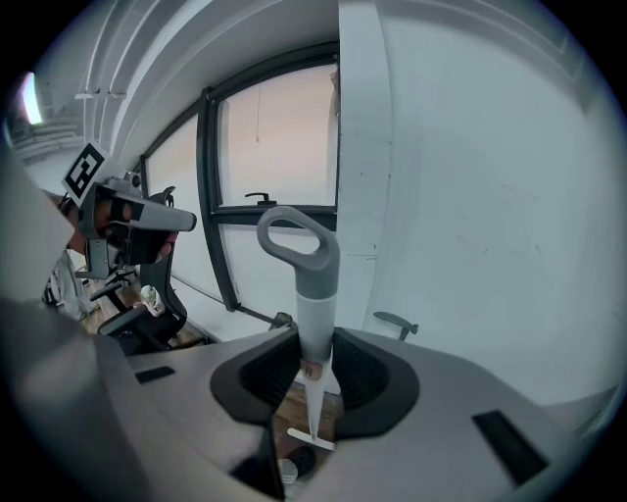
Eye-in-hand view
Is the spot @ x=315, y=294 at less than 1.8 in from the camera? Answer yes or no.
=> No.
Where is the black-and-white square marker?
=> On the other gripper device, at the left
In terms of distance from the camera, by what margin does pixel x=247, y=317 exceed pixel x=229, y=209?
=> 12.1 in.
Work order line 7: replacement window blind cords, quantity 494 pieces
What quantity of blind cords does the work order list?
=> The work order lists 494 pieces of replacement window blind cords.
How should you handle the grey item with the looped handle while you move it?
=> Keep a firm, steady grip on its shaft so it doesn't twist or slip out of the jaws.
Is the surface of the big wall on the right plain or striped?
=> Plain
